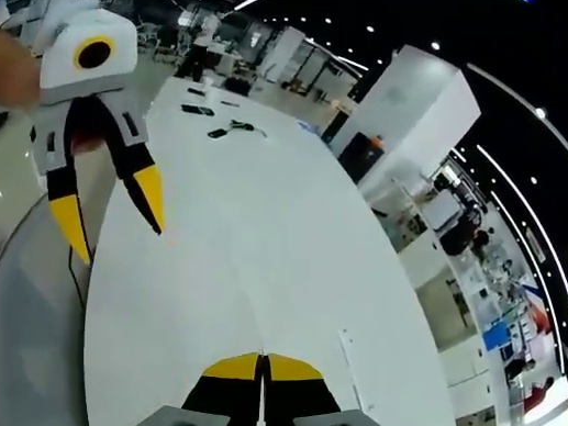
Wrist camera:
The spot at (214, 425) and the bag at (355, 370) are 0.58m apart.
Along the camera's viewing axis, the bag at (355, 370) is 0.47m out.
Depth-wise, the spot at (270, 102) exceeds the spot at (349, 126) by 1.83m.
